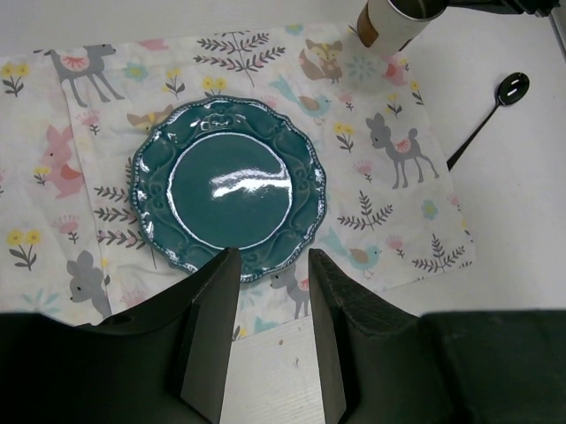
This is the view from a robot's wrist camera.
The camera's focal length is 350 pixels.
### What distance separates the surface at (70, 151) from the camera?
Maybe 35 cm.

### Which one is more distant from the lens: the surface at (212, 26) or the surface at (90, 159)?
The surface at (212, 26) is farther.

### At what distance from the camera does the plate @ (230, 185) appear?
It's 38 cm away.

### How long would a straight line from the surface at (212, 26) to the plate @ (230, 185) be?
Straight line: 20 cm.

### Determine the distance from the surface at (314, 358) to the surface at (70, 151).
roughly 34 cm

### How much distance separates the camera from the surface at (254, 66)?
Roughly 42 cm.

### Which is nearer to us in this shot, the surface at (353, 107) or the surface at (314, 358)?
Going with the surface at (314, 358).

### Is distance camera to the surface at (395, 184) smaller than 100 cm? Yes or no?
yes

